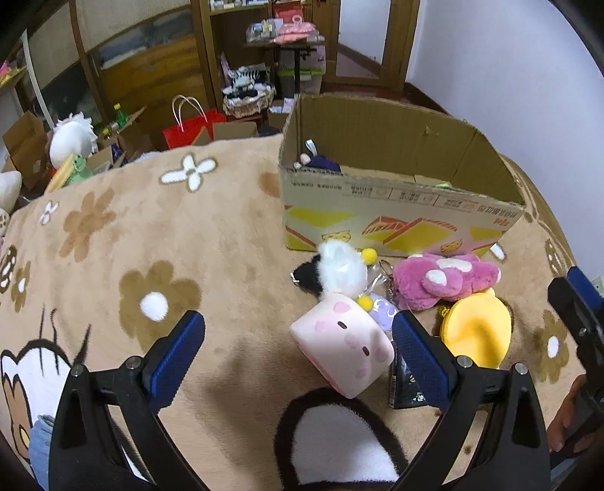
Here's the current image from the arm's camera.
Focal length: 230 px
Query: What is the distance between the camera and the spot at pixel 347,232 in m? Reply in plain English.
Result: The spot at pixel 347,232 sits about 0.208 m away.
Query: Identify whichever of the spot at pixel 185,141 and the spot at pixel 263,217 lies farther from the camera. Reply in plain English.
Result: The spot at pixel 185,141, by depth.
Query: What's the z-distance of the spot at pixel 459,159 from the camera in m? Reply in plain English.
Result: 0.258 m, roughly.
Query: Is the spot at pixel 433,134 nearer the camera than the spot at pixel 189,115 is?
Result: Yes.
Query: what's the real distance the spot at pixel 459,159 to the spot at pixel 264,230
(in m) Reply in plain English.
Result: It comes to 0.288 m.
Query: From where this photo was taken, how far away is the spot at pixel 264,230 in m? Reply in plain English.
Result: 0.258 m from the camera.
